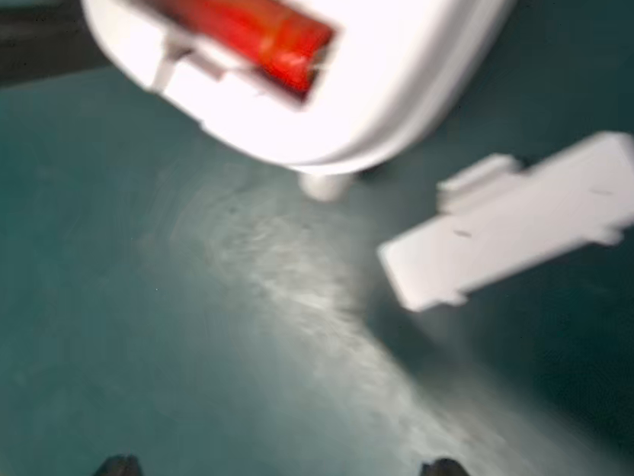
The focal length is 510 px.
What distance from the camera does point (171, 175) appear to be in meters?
0.164

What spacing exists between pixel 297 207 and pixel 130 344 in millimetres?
81

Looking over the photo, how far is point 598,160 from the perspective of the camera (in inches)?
4.67

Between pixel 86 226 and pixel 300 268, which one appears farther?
pixel 86 226

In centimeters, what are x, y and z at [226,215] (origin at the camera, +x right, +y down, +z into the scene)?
(-2.9, -0.7, 15.7)

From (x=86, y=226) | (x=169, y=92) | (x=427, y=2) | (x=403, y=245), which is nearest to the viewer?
(x=427, y=2)

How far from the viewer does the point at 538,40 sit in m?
0.120

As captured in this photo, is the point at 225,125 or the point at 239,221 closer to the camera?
the point at 225,125

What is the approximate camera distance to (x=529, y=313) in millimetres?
128

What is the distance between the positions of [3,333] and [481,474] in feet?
0.616

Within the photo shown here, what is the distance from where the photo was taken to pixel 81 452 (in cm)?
19.5

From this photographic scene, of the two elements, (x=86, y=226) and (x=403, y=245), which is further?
(x=86, y=226)

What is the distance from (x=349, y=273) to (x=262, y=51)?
0.064 m

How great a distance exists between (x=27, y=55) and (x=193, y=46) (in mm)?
51

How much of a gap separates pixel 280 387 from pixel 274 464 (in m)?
0.023

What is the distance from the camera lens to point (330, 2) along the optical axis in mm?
97

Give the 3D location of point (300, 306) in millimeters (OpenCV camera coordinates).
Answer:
(-6, 18, 151)

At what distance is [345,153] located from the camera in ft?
0.352

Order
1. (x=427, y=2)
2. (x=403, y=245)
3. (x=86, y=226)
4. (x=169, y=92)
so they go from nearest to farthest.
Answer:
(x=427, y=2), (x=169, y=92), (x=403, y=245), (x=86, y=226)

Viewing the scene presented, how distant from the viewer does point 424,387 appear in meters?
0.140

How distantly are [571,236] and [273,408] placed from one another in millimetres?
93

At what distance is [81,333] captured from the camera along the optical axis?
18.8 centimetres

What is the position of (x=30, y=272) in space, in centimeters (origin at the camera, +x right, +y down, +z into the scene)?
(-11.7, 1.3, 19.7)
